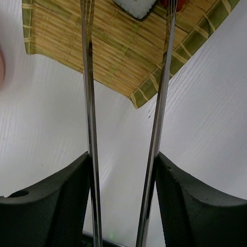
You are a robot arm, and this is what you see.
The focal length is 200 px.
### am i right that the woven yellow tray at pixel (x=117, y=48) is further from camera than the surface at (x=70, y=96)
No

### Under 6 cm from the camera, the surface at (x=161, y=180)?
No

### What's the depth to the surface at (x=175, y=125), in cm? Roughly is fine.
Roughly 25 cm

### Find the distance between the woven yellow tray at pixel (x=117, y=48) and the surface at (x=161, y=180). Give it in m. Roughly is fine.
Roughly 0.13 m

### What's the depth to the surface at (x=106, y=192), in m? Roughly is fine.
Roughly 0.33 m

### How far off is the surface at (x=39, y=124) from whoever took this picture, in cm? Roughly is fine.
Roughly 28 cm

